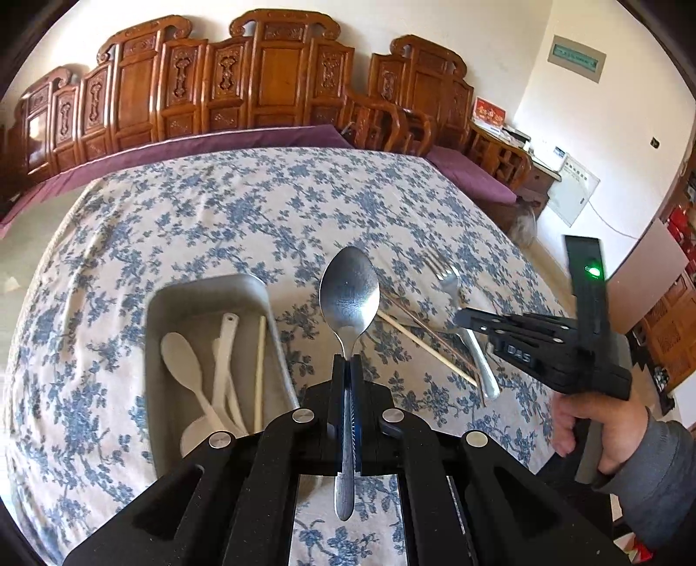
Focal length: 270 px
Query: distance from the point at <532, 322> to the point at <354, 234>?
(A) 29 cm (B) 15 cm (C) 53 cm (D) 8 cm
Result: (A)
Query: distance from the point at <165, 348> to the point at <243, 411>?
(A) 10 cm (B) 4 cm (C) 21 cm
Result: (A)
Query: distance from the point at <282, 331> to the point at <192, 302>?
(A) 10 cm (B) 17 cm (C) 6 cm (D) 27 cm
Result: (A)
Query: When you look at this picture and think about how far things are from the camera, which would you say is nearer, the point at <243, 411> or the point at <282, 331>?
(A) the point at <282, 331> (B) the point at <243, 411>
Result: (B)
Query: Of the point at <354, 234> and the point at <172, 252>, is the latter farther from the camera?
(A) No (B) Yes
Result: (A)
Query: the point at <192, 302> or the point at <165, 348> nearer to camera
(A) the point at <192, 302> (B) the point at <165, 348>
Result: (B)
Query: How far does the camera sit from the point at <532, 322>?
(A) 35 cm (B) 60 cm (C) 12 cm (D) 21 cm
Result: (D)
